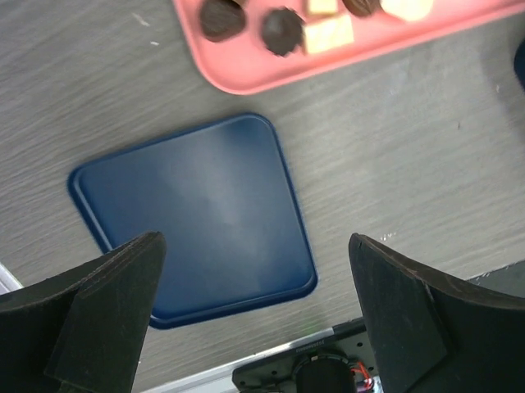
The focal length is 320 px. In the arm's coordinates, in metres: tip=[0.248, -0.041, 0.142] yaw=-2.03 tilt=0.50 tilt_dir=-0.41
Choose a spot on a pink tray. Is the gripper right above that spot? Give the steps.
Pink tray: at (238, 65)
Spot straight below the gripper: (261, 162)
Offset right in the picture: about -0.018 m
Offset up in the picture: about 0.076 m
Picture right, in the arm's axes = (cos(yaw), sin(yaw)) = (cos(-2.03), sin(-2.03)) = (-0.443, -0.896)
Picture up, in the arm's axes = (-sin(yaw), cos(yaw)) = (0.896, -0.443)
Move = offset right * picture right + offset up * picture up = -0.018 * (-0.443, -0.896) + 0.076 * (0.896, -0.443) = (0.076, -0.018) m
New position = tip + move = (0.248, -0.041) + (0.076, -0.018) = (0.324, -0.059) m
Distance to move = sqrt(0.076^2 + (-0.018)^2) = 0.078 m
Lined up (within 0.02 m)? 0.078 >= 0.02, so no
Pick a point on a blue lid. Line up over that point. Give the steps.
Blue lid: at (210, 186)
Spot straight below the gripper: (261, 162)
Offset right in the picture: about -0.045 m
Offset up in the picture: about -0.022 m
Picture right, in the arm's axes = (cos(yaw), sin(yaw)) = (cos(-2.03), sin(-2.03)) = (-0.443, -0.896)
Picture up, in the arm's axes = (-sin(yaw), cos(yaw)) = (0.896, -0.443)
Move = offset right * picture right + offset up * picture up = -0.045 * (-0.443, -0.896) + (-0.022) * (0.896, -0.443) = (0.000, 0.050) m
New position = tip + move = (0.248, -0.041) + (0.000, 0.050) = (0.248, 0.009) m
Distance to move = sqrt(0.000^2 + 0.050^2) = 0.050 m
Lined up before the move (within 0.02 m)? 0.050 >= 0.02, so no
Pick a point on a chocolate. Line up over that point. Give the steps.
Chocolate: at (281, 32)
Spot straight below the gripper: (261, 162)
Offset right in the picture: about 0.013 m
Offset up in the picture: about 0.097 m
Picture right, in the arm's axes = (cos(yaw), sin(yaw)) = (cos(-2.03), sin(-2.03)) = (-0.443, -0.896)
Picture up, in the arm's axes = (-sin(yaw), cos(yaw)) = (0.896, -0.443)
Move = offset right * picture right + offset up * picture up = 0.013 * (-0.443, -0.896) + 0.097 * (0.896, -0.443) = (0.081, -0.055) m
New position = tip + move = (0.248, -0.041) + (0.081, -0.055) = (0.329, -0.096) m
Distance to move = sqrt(0.081^2 + (-0.055)^2) = 0.098 m
Lined up before the move (within 0.02 m)? 0.098 >= 0.02, so no
